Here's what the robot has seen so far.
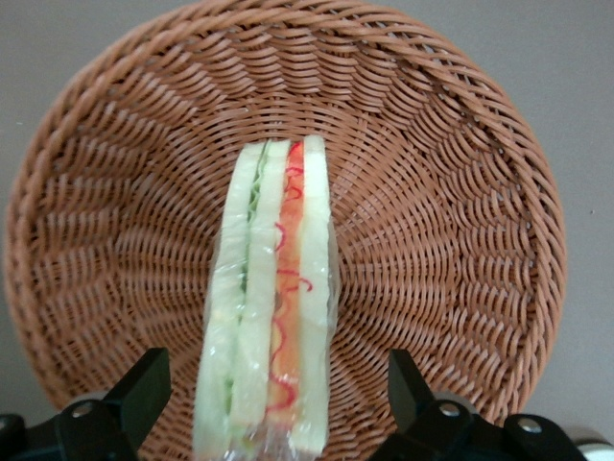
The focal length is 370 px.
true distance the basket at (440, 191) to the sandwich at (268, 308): 13.5 centimetres
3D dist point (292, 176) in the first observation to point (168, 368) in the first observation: 9.6 centimetres
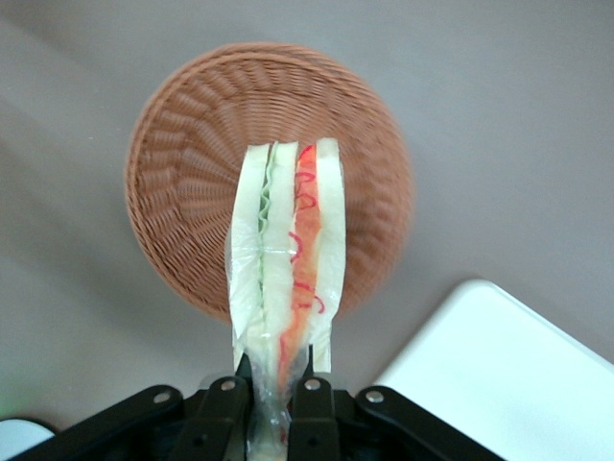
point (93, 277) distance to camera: 47.4 centimetres
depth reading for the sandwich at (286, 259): 14.6 centimetres
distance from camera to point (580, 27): 35.7 centimetres
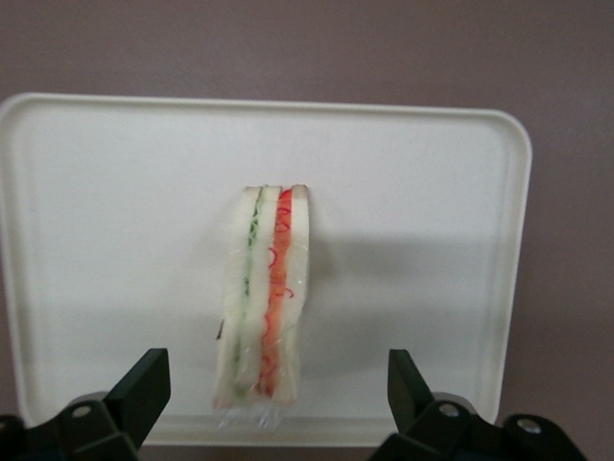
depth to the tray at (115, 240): 27.5 centimetres
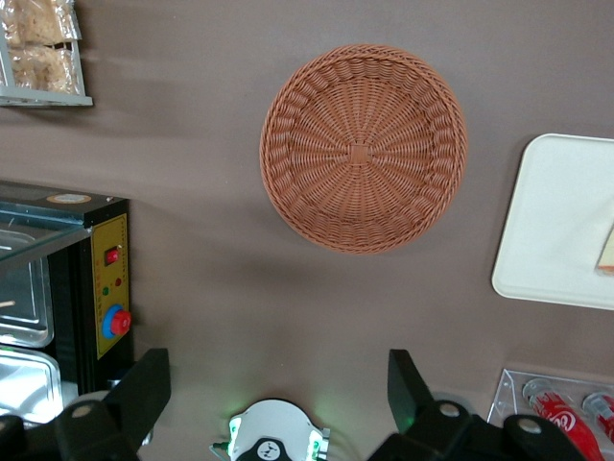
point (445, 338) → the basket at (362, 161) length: 34.7 centimetres
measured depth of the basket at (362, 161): 57.3 centimetres
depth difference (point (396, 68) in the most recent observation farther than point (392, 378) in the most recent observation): 36.4 centimetres
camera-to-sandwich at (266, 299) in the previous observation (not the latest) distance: 21.3 centimetres
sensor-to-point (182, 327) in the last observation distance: 70.0 centimetres
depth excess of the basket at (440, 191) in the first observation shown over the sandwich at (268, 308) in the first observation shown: 7.9 centimetres
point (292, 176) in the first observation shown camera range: 16.9 centimetres
